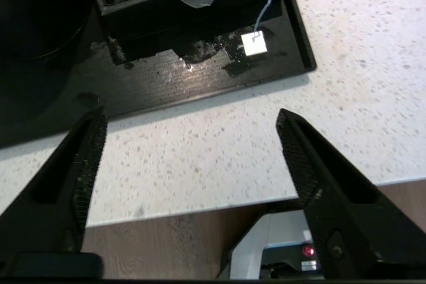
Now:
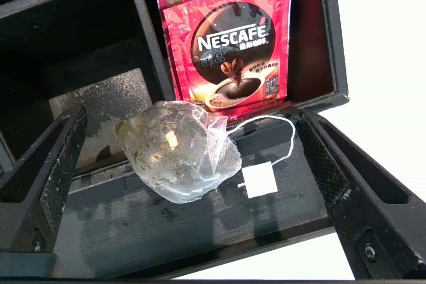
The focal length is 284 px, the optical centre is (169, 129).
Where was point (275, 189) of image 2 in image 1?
[265, 50]
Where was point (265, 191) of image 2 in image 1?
[258, 50]
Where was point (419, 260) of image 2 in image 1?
on the gripper
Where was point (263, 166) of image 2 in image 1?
[256, 32]
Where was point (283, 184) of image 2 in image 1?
[271, 45]
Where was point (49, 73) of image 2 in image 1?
out of view
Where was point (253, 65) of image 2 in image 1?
out of view
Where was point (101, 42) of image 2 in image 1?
out of view
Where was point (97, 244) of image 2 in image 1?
[138, 86]
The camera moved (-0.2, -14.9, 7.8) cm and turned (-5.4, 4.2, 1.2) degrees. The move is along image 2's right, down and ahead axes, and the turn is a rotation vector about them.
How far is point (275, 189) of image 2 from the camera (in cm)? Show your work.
Match in image 1: (265, 50)
Lens distortion: small
Corrected for the turn = (265, 50) rotated by (5.4, -4.2, -1.2) degrees = (243, 21)
Disparity in y = 21 - 189 = -168 px
Pixels from centre = 21 - 129 = -108 px
Depth = (focal length · move down - pixels from centre · move ahead) / disparity = (284 · (-14.9) - (-108) · 7.8) / (-168) = (-4231.6 - (-842.4)) / (-168) = -3389.2 / (-168) = 20.2 cm
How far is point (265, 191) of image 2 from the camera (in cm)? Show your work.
Match in image 1: (258, 50)
Lens distortion: small
Corrected for the turn = (258, 50) rotated by (5.4, -4.2, -1.2) degrees = (236, 21)
Disparity in y = 21 - 191 = -170 px
Pixels from centre = 21 - 129 = -108 px
Depth = (focal length · move down - pixels from centre · move ahead) / disparity = (284 · (-14.9) - (-108) · 7.8) / (-170) = (-4231.6 - (-842.4)) / (-170) = -3389.2 / (-170) = 19.9 cm
